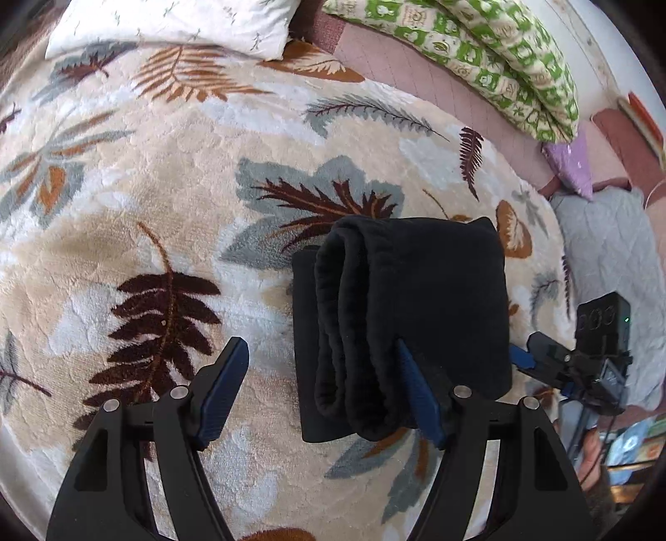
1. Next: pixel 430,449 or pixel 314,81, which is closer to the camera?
pixel 430,449
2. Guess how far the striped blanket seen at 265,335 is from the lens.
not visible
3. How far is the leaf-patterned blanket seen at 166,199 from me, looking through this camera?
5.5 in
